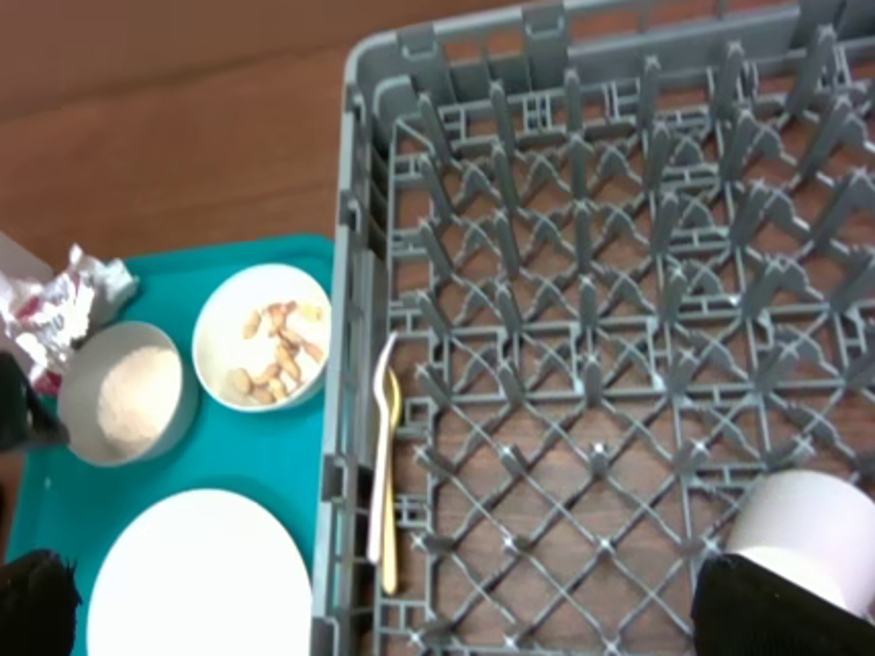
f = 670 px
Input: The yellow utensil near [391, 377]: still ahead of the fingertips after they advance 70cm in the direction they face? (Y/N)
Output: N
Input: How far does the hand have to reach forward to get level with the white cup near [812, 532]?
Output: The fingertips would draw level with the white cup near [812, 532] after a forward move of 18.2cm.
Input: Lateral offset direction of the white cup near [812, 532] relative to the TCP: left or right?
Output: Relative to the gripper, the white cup near [812, 532] is on the right.
